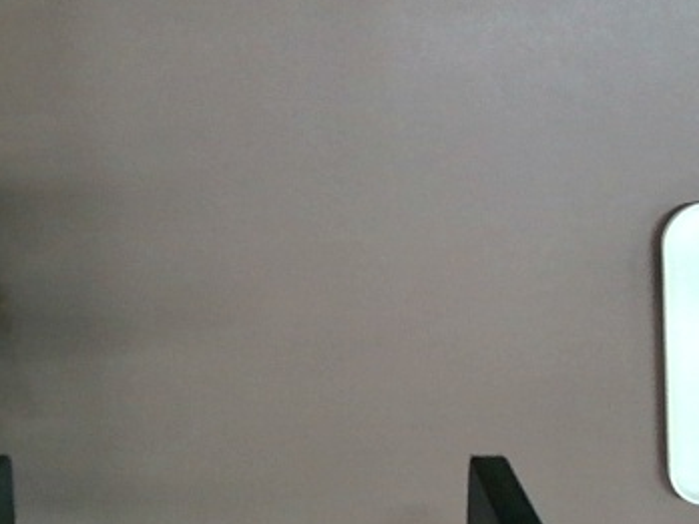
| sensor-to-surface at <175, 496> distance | 647 millimeters. |
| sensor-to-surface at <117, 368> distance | 618 millimeters. |
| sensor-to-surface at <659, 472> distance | 674 millimeters. |
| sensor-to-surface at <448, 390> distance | 643 millimeters. |
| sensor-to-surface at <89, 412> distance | 625 millimeters. |
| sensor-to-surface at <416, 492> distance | 664 millimeters. |
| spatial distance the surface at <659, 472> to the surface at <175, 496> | 400 millimeters. |
